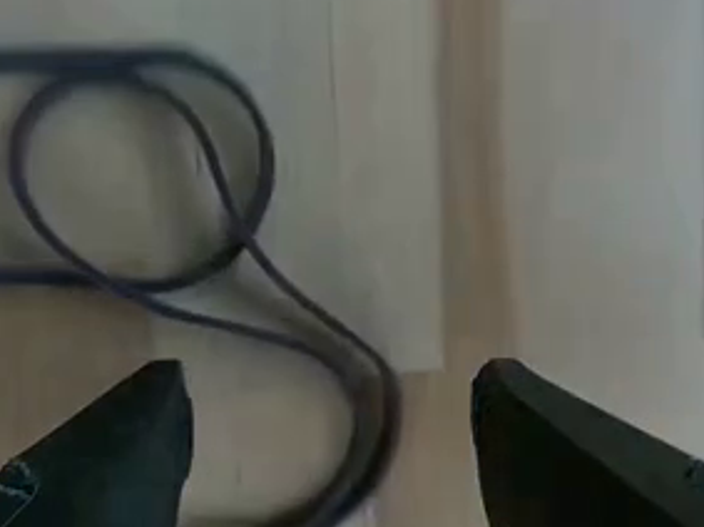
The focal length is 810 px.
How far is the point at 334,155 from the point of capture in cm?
12.1

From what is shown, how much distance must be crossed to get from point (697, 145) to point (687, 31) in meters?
0.018

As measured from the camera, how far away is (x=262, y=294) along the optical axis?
12.1cm

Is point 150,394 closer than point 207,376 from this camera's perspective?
Yes

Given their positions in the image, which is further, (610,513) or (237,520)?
(237,520)

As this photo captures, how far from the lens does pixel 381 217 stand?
12.4cm

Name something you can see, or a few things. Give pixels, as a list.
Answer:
- large dark rubber band (140,170)

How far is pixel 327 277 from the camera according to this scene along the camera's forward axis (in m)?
0.123

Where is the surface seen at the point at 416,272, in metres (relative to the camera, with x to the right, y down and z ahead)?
(0.009, 0.001, 0.126)

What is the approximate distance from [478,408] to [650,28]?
2.63 inches

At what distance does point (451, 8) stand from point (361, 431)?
0.215 feet

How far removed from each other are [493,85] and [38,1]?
6.8cm

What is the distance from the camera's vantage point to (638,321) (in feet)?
0.442

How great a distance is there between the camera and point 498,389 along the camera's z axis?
0.098m

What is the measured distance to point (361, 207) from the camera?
123 millimetres

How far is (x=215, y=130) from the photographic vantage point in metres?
0.116

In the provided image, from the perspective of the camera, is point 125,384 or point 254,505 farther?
point 254,505

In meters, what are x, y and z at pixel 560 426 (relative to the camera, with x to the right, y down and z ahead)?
(0.021, 0.017, 0.086)
